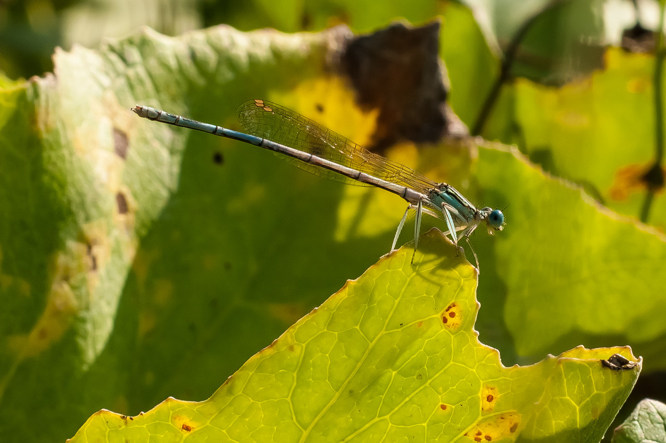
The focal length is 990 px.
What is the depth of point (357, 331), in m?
0.07
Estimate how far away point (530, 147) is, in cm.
9.9
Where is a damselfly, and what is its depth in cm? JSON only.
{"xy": [345, 164], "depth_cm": 9.6}
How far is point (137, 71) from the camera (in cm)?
8.4
